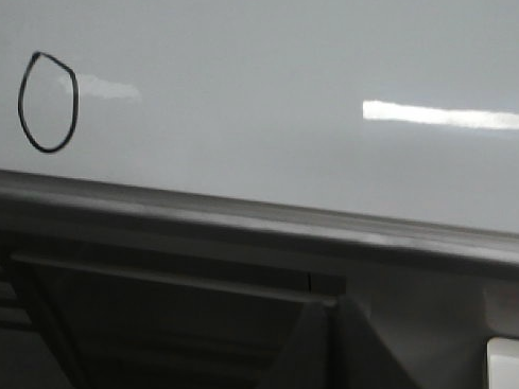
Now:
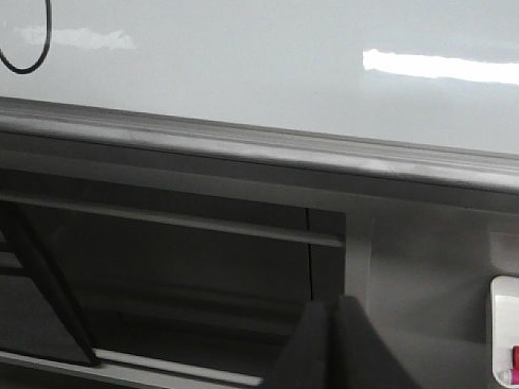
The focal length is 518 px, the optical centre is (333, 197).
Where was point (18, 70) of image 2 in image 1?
[45, 150]
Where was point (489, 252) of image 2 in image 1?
[485, 314]
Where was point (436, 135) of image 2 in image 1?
[431, 212]
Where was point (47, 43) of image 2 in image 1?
[72, 126]
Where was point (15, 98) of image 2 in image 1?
[40, 173]
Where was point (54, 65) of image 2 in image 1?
[79, 145]
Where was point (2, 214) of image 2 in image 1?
[17, 274]
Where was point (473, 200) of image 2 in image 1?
[467, 272]
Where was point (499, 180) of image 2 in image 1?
[489, 255]
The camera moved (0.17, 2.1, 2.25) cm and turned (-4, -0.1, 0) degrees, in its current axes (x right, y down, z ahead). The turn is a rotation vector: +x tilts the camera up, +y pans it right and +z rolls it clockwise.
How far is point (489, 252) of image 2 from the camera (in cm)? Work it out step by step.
Match in image 1: (485, 314)
Lens distortion: small
Without the rotation = (485, 314) rotated by (4, 0.1, 0) degrees = (484, 277)
Shift in y = 277 − 252 = 25 px
Pixels from centre = 277 − 197 = 80 px
Depth = (focal length × move down − pixels from centre × move ahead) / shift = (518 × 2.1 − 80 × 2.25) / 25 = (1087.8 − 180) / 25 = 907.8 / 25 = 36.3 cm
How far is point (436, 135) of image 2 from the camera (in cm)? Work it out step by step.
Match in image 1: (431, 212)
Lens distortion: small
Without the rotation = (431, 212) rotated by (4, 0.1, 0) degrees = (432, 176)
Shift in y = 176 − 135 = 41 px
Pixels from centre = 176 − 197 = -21 px
Depth = (focal length × move down − pixels from centre × move ahead) / shift = (518 × 2.1 − (-21) × 2.25) / 41 = (1087.8 − (-47.25)) / 41 = 1135.05 / 41 = 27.7 cm
